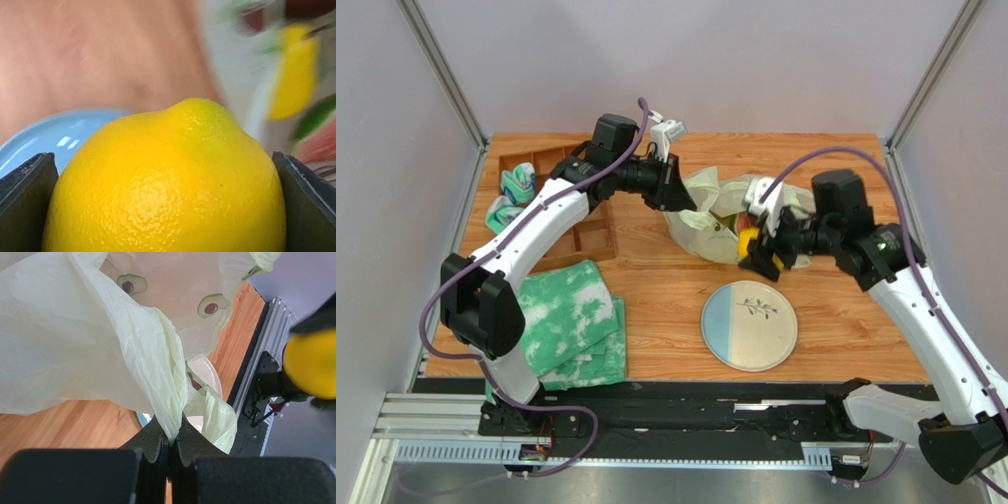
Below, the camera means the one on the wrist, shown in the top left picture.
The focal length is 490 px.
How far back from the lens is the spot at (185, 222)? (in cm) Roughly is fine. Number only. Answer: 10
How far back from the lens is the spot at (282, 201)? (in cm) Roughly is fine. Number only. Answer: 12
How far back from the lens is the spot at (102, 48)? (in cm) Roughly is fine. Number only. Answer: 42
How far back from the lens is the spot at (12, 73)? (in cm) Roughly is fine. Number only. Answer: 41
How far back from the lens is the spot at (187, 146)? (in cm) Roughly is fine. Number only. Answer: 11
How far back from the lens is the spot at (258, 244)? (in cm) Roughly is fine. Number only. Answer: 11
